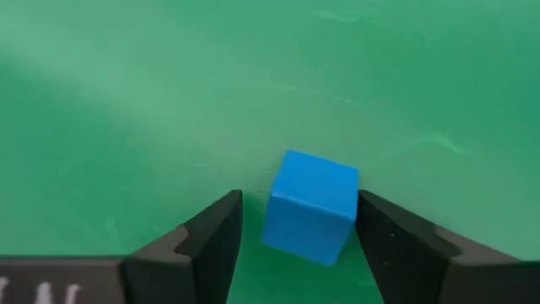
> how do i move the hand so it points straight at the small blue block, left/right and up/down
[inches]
You'd go 0.2 inches right and 0.4 inches up.
